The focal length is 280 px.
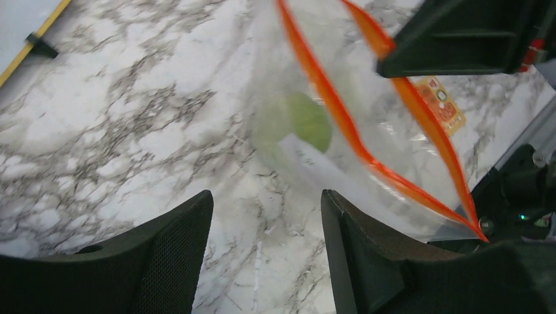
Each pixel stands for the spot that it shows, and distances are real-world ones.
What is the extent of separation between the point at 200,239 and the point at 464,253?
46.8cm

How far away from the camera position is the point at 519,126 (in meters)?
0.525

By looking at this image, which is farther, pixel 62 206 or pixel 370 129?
pixel 370 129

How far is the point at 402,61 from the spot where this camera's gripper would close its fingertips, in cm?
11.9

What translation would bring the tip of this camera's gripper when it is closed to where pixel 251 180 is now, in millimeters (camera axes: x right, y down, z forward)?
(-33, 9, 244)

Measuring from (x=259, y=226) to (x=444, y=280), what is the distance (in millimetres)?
348

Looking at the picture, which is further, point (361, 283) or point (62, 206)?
point (62, 206)

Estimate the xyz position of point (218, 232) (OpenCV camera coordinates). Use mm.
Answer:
(-81, 94, 370)

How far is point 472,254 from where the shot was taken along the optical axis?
1.60 inches

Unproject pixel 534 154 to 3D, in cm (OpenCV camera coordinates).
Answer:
(46.2, -1.2, 51.2)

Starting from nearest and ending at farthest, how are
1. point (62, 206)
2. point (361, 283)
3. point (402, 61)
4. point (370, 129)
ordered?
1. point (361, 283)
2. point (402, 61)
3. point (62, 206)
4. point (370, 129)

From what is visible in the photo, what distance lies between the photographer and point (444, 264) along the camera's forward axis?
0.043 meters

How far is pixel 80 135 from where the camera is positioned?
1.165 feet

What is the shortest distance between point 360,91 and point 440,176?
19.3 centimetres

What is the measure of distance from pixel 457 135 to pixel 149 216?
50.4 cm

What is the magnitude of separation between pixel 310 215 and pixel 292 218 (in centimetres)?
2.7

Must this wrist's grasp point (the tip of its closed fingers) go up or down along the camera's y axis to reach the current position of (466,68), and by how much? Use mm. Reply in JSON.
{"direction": "up", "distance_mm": 79}

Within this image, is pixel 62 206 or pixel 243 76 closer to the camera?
pixel 62 206

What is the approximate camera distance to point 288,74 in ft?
1.436

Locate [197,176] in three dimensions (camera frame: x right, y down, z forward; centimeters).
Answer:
(-11.1, 2.1, 37.8)

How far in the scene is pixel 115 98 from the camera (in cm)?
37.3

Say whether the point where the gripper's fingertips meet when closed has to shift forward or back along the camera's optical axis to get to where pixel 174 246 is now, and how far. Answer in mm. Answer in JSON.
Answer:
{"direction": "back", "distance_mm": 55}

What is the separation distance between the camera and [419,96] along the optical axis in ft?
0.632

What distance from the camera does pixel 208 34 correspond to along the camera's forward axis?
0.421m

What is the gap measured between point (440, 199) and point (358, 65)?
0.843ft

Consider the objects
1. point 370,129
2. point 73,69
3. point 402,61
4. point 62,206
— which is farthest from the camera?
point 370,129

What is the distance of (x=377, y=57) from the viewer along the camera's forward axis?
0.178 m
